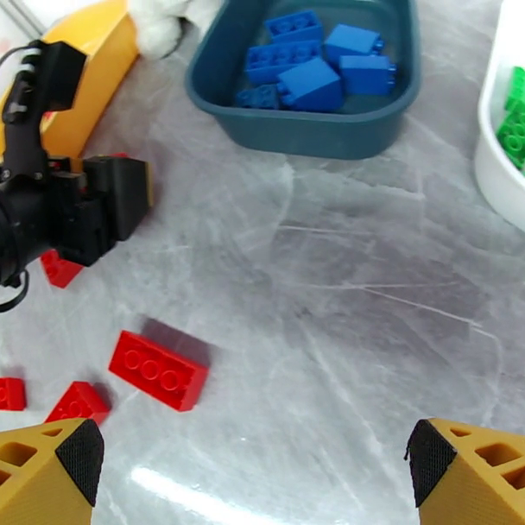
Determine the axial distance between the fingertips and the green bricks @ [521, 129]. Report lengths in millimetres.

165 millimetres

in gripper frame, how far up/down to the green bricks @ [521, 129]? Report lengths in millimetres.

up by 84 millimetres

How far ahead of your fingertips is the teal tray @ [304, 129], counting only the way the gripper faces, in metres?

0.166 metres

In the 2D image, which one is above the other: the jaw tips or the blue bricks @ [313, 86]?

the blue bricks @ [313, 86]

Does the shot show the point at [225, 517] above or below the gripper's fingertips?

below

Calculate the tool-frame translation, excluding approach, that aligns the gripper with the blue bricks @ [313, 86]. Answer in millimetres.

right by 42 millimetres, then up by 89 millimetres

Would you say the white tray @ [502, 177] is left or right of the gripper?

right

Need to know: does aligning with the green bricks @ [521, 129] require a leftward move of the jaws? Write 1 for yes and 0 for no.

0

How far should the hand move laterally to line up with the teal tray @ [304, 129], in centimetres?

right by 2.9 centimetres

